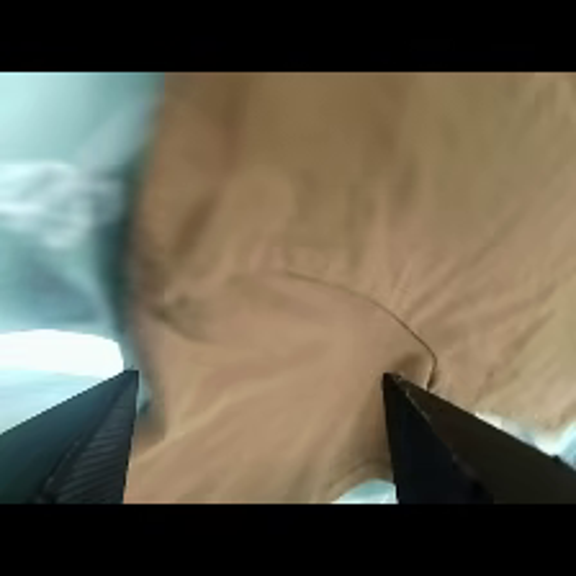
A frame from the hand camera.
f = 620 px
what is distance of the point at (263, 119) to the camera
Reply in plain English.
It's about 0.174 m away.
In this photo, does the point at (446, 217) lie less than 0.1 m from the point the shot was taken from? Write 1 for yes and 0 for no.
0
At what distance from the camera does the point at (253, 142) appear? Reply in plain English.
It's 0.176 m away.
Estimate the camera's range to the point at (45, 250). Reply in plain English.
It's 0.154 m away.
